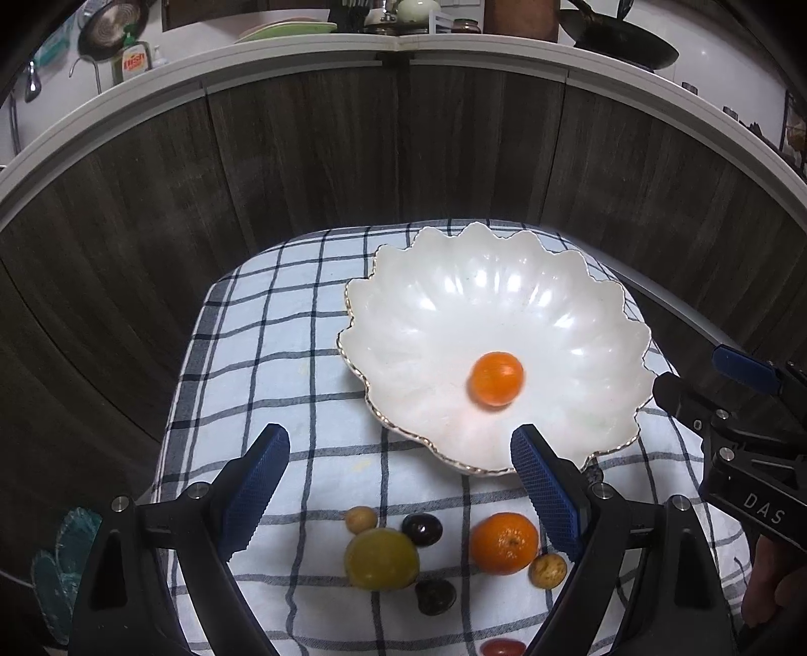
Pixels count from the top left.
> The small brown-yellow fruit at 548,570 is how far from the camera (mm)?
149
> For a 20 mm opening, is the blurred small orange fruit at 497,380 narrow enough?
nope
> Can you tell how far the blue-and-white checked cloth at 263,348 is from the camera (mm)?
302
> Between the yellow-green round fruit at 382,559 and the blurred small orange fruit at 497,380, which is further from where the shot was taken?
blurred small orange fruit
